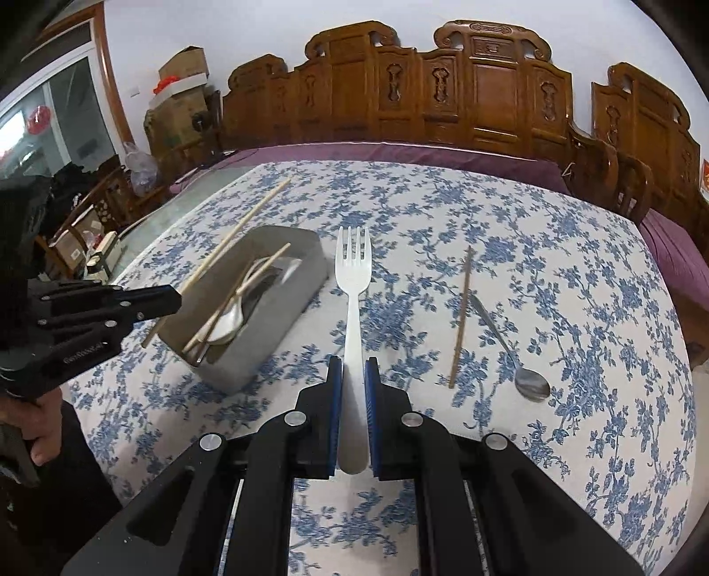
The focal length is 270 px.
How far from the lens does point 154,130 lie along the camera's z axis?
4.402 ft

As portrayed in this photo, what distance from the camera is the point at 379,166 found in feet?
1.95

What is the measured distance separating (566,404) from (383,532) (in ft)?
0.63

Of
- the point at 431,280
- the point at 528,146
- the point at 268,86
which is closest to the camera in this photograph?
the point at 431,280

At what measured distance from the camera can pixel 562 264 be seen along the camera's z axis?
299 mm

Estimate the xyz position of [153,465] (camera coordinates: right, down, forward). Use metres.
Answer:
(-0.209, 0.175, 0.187)

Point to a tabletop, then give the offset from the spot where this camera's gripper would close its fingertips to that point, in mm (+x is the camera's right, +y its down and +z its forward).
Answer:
(576, 275), offset (308, -69, 153)

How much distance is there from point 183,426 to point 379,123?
135.1 cm

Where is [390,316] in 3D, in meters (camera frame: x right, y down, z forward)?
(0.040, 0.019, 0.286)

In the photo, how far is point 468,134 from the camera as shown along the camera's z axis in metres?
0.94

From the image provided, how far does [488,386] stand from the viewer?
0.21 metres

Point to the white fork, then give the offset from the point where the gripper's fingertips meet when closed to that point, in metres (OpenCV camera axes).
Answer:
(353,284), offset (0.000, -0.046, 0.045)

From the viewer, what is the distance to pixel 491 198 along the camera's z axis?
17.17 inches

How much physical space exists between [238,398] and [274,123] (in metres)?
1.67

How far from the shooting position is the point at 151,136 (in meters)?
1.38

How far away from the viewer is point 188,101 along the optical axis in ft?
4.23

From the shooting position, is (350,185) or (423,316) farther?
(350,185)

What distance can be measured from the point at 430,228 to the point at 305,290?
21.2 centimetres

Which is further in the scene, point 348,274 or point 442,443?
point 348,274
